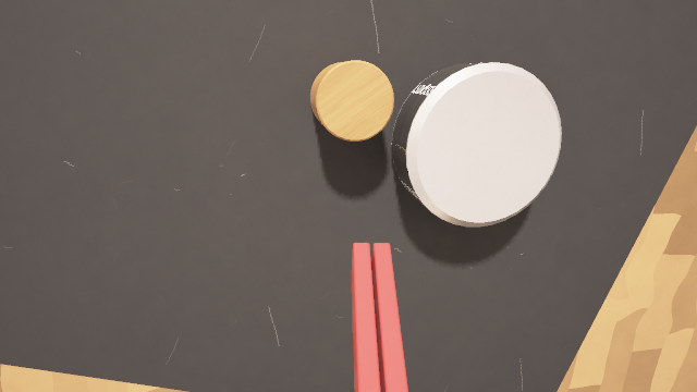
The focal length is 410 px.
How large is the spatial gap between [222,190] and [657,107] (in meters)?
0.27

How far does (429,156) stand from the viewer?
0.20m

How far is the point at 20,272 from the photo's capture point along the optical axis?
220 mm

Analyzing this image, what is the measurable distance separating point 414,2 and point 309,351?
214mm

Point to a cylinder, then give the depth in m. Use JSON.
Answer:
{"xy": [352, 99], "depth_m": 0.191}

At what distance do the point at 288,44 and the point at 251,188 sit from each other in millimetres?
79

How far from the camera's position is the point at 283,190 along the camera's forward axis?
0.760 ft

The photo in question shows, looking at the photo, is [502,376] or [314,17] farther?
[502,376]

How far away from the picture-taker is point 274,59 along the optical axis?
21.2 centimetres

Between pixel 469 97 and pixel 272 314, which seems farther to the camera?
pixel 272 314

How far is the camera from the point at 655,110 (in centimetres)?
25.8

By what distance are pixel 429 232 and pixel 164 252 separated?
0.15m

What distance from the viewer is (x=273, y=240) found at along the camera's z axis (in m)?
0.24

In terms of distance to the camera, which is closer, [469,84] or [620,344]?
[469,84]

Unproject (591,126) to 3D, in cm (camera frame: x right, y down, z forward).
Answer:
(14.9, -4.2, 25.4)

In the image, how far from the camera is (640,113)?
0.26 m

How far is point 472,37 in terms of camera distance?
0.23m

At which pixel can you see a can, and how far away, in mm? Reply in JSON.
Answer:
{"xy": [477, 142], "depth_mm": 206}

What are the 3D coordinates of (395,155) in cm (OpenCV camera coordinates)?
(2.6, -2.2, 22.5)
